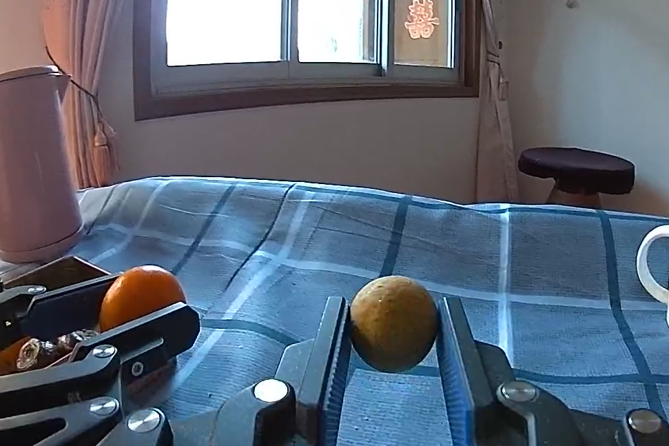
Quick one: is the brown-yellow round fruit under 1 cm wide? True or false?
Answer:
false
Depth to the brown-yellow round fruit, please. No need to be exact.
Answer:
roughly 11 cm
